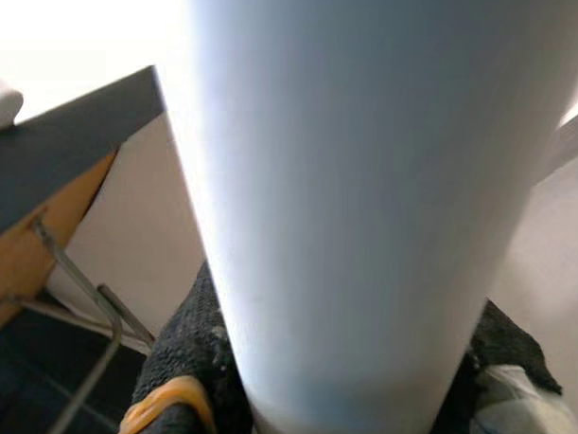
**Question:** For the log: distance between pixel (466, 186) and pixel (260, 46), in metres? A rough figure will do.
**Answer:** 0.03 m

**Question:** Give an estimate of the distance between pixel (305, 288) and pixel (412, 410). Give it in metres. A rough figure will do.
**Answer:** 0.03 m

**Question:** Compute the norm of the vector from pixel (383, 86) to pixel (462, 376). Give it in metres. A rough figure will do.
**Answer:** 0.05 m

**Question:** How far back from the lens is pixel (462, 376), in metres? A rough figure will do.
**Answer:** 0.06 m

